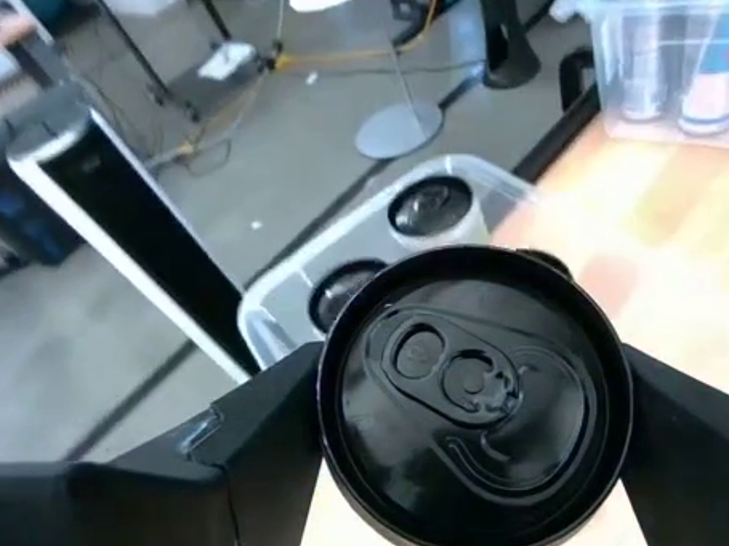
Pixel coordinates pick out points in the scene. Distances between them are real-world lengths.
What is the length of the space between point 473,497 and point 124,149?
39.61 inches

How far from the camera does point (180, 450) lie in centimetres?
6.5

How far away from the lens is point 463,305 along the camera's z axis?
0.098 meters

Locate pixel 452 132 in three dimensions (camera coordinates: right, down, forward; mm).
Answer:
(354, -563, 2059)

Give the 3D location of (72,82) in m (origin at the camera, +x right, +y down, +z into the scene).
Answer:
(-1.501, -0.984, 2.796)

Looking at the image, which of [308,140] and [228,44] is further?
[228,44]

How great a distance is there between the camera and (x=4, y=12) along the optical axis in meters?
2.608

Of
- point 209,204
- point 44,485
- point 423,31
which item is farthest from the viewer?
point 423,31

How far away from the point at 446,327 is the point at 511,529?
0.035 m

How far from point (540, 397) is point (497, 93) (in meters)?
2.237

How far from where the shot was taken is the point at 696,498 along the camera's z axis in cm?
6.9

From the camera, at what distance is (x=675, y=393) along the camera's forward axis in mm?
76

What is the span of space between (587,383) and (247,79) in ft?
11.001

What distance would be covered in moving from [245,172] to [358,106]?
60.9cm

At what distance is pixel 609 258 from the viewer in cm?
43.1

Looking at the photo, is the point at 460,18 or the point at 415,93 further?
the point at 460,18

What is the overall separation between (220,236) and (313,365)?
2.181 metres

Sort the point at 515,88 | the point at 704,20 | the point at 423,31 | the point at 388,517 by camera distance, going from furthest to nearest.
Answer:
the point at 423,31
the point at 515,88
the point at 704,20
the point at 388,517

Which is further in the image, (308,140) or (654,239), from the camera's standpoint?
(308,140)

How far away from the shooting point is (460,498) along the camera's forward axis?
0.085 m

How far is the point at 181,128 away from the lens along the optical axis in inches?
117.61

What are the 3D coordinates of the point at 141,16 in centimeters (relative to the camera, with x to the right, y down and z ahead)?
(-183.1, -211.7, 443.5)

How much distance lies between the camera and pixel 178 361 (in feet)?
5.690
